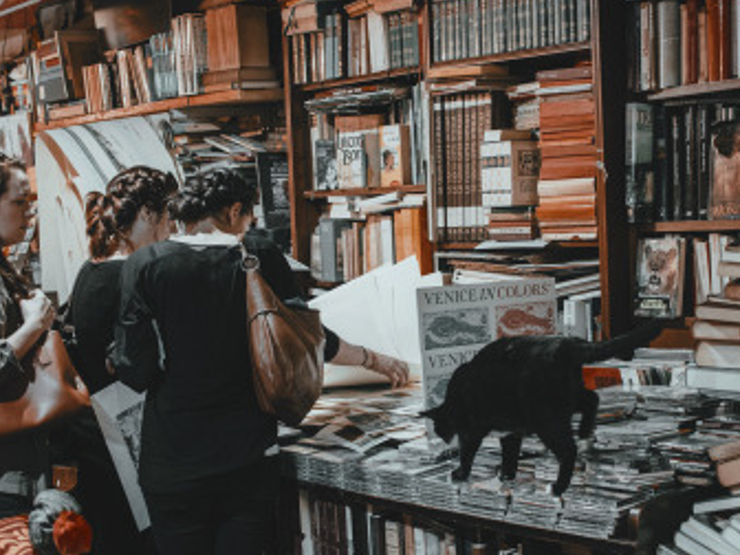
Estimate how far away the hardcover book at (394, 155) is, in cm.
375.0
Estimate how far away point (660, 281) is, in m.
3.020
